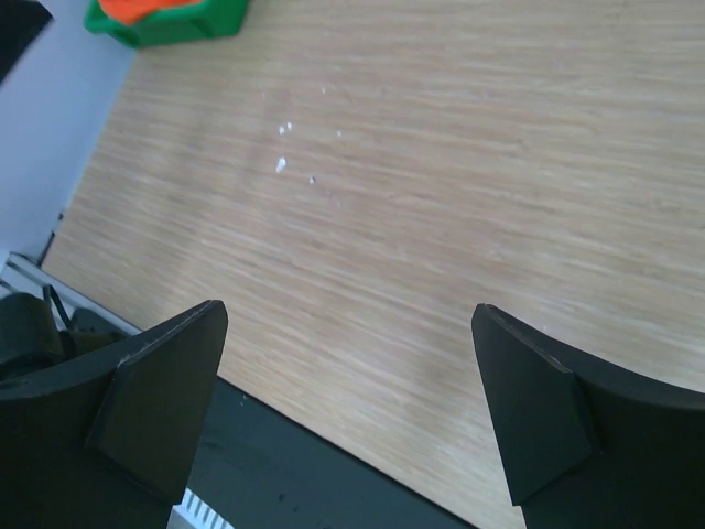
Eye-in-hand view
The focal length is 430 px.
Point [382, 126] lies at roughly 40.9 cm from the camera.
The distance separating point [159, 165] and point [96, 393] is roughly 52.6 cm.
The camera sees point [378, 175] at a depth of 39.9 cm.
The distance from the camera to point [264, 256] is 43.4 cm.
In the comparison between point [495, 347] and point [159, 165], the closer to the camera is point [495, 347].
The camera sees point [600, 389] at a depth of 7.6 cm.
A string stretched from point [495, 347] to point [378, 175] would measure 29.1 cm.
